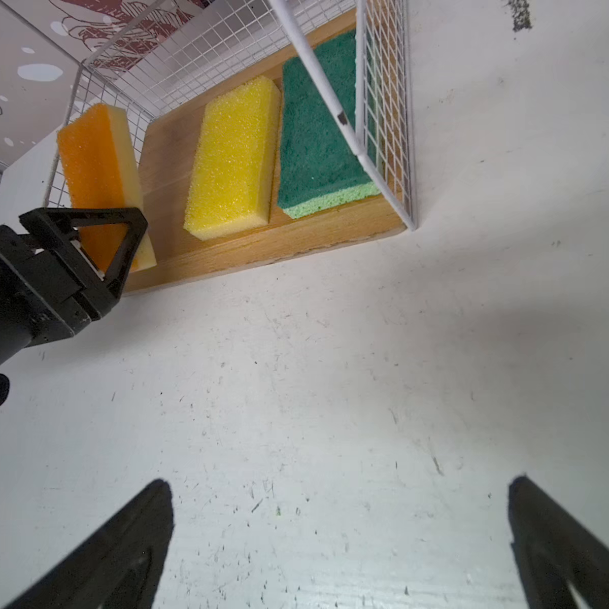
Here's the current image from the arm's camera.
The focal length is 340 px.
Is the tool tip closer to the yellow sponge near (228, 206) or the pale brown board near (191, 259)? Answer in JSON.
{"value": "yellow sponge"}
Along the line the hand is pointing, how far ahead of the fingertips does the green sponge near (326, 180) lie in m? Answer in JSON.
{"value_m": 0.156}
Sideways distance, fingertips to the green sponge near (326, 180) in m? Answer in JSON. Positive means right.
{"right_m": -0.006}
